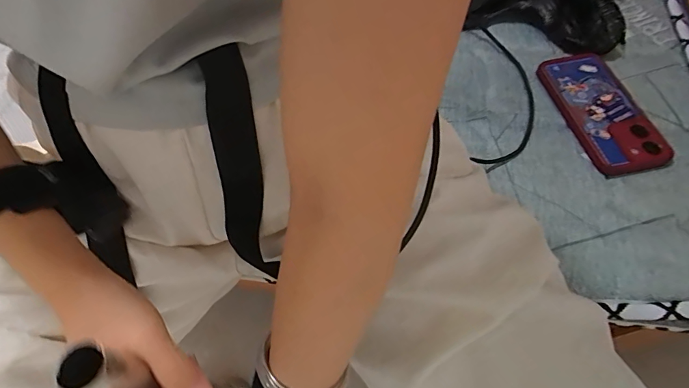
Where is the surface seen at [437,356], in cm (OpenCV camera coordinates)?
(6.9, 12.2, 31.2)

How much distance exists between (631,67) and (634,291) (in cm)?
29.5

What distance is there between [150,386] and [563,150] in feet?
1.52

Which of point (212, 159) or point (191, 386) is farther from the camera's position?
point (212, 159)

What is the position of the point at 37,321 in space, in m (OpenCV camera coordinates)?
(-0.258, 0.107, 0.323)

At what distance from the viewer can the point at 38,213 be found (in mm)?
244

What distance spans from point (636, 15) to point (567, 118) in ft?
0.70

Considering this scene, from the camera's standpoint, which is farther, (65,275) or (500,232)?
(500,232)

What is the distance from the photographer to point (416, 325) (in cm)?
31.7

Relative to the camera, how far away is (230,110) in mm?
262

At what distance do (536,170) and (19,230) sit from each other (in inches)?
18.26

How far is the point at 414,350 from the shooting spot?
321 mm

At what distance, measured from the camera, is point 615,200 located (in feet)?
1.46

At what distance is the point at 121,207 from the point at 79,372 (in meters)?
0.17

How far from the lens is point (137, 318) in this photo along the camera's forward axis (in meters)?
0.22

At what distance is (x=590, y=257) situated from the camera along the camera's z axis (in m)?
0.42

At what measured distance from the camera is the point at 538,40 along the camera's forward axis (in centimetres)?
54.5

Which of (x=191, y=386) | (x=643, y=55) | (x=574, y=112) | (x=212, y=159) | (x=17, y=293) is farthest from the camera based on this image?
(x=643, y=55)

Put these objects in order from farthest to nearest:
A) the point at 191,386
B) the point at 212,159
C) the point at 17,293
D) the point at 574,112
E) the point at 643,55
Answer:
the point at 643,55 > the point at 574,112 > the point at 17,293 > the point at 212,159 > the point at 191,386

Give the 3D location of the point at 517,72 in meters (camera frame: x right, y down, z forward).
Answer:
(0.213, -0.152, 0.519)

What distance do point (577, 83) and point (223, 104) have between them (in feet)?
1.44

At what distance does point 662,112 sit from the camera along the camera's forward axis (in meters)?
0.48
